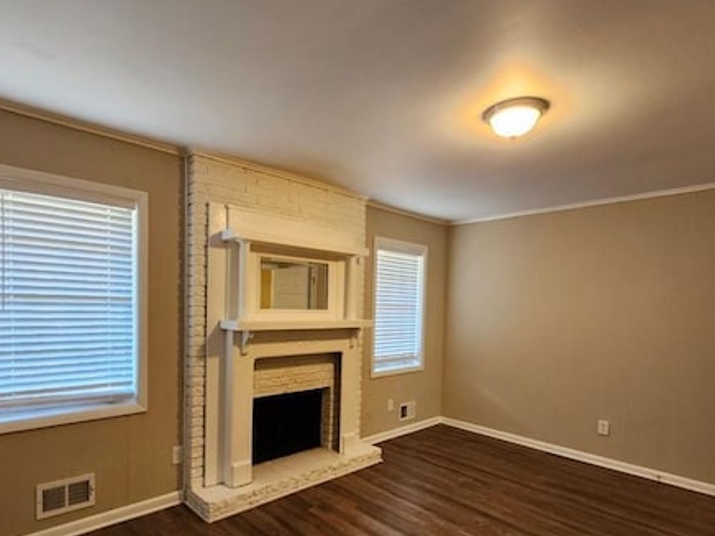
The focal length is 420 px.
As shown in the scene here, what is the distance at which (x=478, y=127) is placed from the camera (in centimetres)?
262

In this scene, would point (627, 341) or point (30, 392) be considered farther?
point (627, 341)

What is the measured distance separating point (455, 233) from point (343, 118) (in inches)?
125

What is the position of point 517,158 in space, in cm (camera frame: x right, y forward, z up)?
(110, 318, 75)

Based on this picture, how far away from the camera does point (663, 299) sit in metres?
3.90

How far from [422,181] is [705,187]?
2.29m

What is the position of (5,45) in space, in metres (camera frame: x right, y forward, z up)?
(-1.51, 1.76, 0.94)

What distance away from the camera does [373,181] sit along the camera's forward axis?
147 inches

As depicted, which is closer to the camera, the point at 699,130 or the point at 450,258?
the point at 699,130

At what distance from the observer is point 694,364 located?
3700 millimetres

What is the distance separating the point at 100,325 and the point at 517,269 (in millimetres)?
4084

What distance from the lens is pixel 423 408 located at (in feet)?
16.5

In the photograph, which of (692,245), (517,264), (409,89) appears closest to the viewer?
(409,89)

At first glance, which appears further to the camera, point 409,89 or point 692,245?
point 692,245

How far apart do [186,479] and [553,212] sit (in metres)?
4.26

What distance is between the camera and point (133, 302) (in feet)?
8.81

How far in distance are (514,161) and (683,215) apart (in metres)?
1.77

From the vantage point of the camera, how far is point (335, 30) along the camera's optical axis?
1721 mm

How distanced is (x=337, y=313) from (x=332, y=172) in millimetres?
1217

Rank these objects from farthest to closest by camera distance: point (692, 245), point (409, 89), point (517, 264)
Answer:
point (517, 264) > point (692, 245) > point (409, 89)

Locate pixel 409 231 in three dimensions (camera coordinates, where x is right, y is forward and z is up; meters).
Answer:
(0.56, 4.92, 0.38)

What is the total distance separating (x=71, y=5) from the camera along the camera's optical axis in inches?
60.4

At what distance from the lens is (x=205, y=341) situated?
9.57 feet
